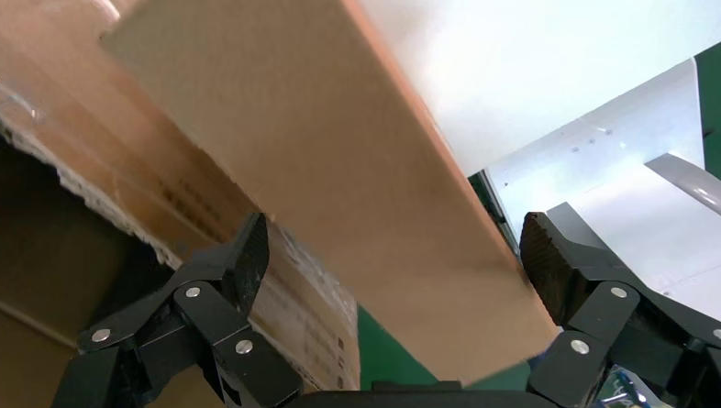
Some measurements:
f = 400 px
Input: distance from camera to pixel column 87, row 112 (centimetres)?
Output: approx. 15.8 centimetres
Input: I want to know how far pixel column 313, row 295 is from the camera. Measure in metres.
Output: approx. 0.271 metres
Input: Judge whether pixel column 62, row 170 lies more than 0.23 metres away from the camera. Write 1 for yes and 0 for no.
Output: 0
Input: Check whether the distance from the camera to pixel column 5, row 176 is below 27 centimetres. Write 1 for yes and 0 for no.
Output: 0
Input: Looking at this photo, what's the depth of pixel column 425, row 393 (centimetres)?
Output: approx. 7.4 centimetres
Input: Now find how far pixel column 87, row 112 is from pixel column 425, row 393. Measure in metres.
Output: approx. 0.164 metres
